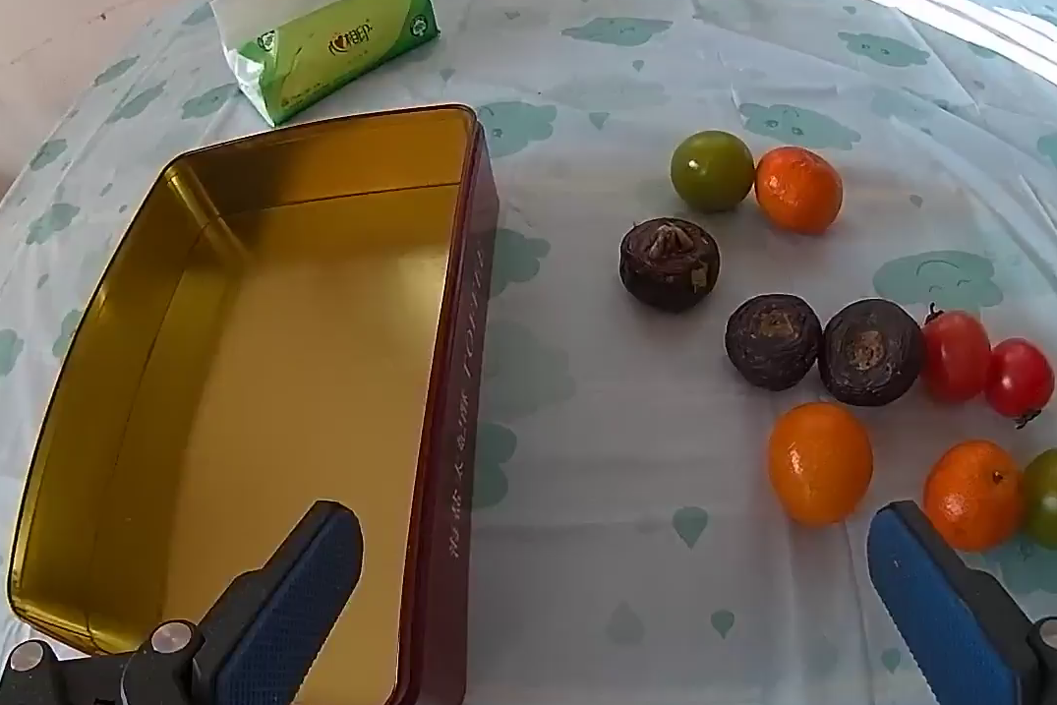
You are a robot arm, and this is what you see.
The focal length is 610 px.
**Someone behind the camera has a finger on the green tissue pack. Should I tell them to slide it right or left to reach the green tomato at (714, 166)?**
right

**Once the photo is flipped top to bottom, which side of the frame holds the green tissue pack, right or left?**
left

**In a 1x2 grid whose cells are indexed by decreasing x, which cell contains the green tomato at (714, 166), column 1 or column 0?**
column 0

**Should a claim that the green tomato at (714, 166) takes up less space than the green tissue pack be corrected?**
no

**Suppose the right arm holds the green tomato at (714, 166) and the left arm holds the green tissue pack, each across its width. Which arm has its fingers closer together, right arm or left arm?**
right arm

